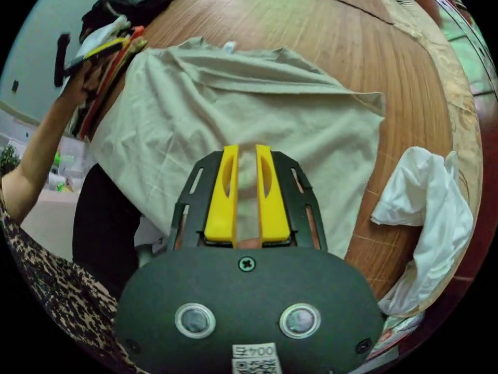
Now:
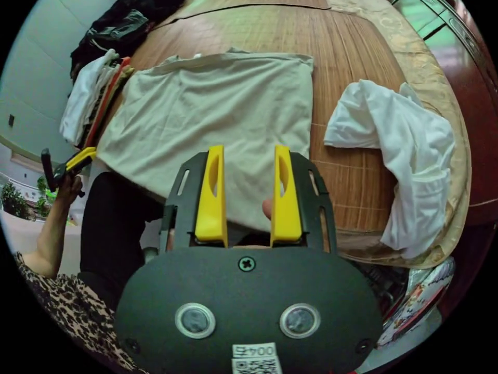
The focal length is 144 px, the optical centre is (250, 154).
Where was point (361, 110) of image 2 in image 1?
[418, 187]
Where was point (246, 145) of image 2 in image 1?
hidden
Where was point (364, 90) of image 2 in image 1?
[432, 171]
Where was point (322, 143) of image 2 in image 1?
[368, 216]
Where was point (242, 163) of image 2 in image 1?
hidden
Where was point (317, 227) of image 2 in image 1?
on the gripper
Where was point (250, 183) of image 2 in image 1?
hidden
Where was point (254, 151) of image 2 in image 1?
hidden
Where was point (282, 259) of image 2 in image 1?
on the gripper
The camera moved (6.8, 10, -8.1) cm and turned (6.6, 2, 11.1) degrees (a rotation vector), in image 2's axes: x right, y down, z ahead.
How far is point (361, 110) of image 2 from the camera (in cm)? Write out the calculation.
In image 1: (418, 187)
Lens distortion: too large to triangulate
Depth ≈ 21.4 cm
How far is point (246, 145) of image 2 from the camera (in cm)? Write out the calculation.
In image 1: hidden, so can't triangulate
Depth ≈ 26.8 cm
